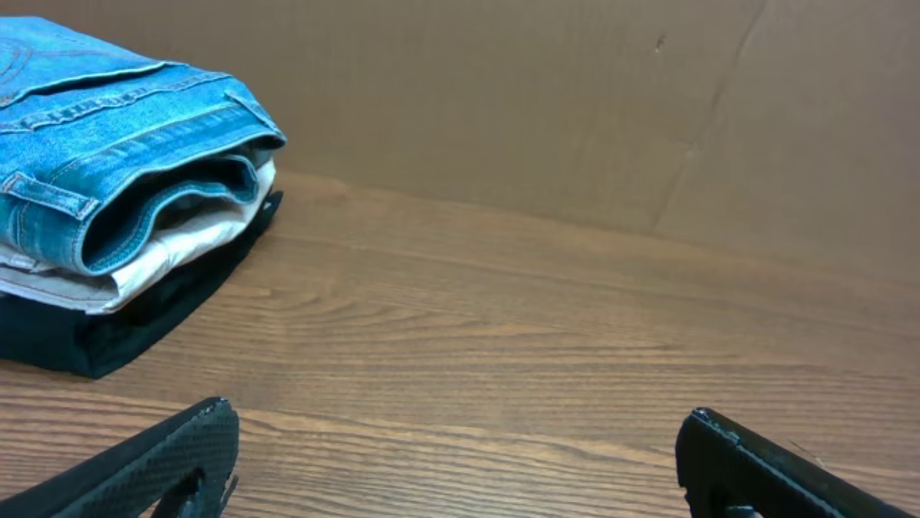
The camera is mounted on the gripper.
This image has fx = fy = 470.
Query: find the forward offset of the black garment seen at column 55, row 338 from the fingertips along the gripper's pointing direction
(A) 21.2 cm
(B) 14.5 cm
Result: B
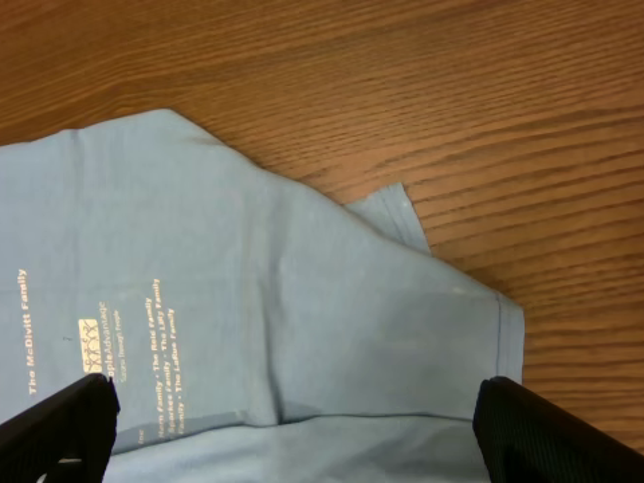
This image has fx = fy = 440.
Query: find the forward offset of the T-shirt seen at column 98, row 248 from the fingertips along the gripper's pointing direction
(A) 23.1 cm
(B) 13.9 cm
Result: A
